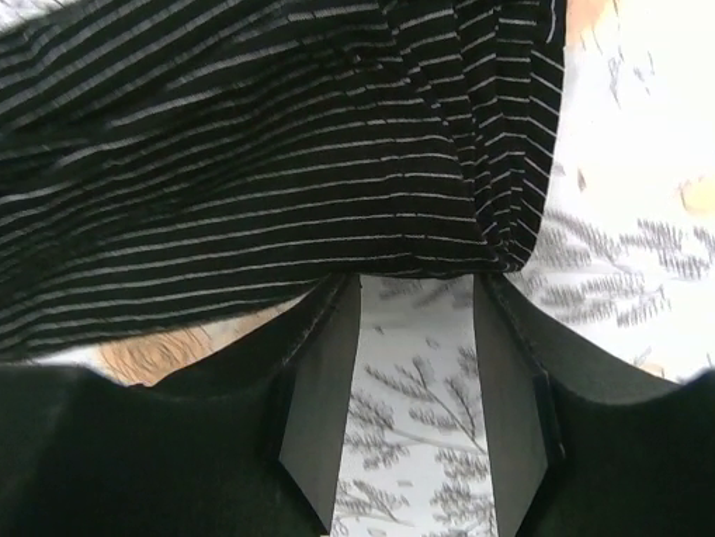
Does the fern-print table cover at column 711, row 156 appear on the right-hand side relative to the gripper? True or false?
True.
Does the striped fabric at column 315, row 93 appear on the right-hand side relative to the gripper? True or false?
False.
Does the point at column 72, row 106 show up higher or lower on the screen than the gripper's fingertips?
Higher.
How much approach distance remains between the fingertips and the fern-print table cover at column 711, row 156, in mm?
24 millimetres.
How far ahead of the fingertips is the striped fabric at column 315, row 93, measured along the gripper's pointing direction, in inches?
1.5 inches.
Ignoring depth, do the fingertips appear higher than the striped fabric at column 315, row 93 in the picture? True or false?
False.
